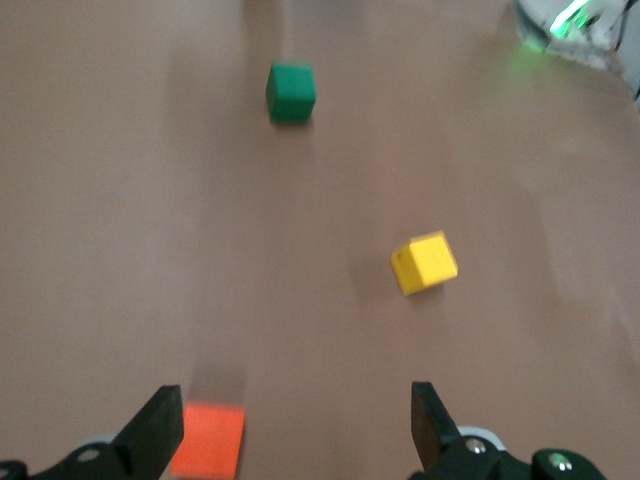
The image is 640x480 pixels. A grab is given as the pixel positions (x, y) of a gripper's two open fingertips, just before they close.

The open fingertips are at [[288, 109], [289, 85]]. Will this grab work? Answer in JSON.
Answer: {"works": false, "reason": "too_narrow"}

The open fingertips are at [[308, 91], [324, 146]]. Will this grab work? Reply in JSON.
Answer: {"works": false, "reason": "finger_hits_object"}

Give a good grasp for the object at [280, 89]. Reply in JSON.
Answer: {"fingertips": [[256, 93], [319, 99]]}

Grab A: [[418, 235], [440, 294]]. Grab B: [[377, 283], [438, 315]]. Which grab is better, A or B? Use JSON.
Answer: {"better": "A", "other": "slips"}

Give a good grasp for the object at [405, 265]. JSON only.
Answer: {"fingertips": [[390, 249], [448, 282]]}

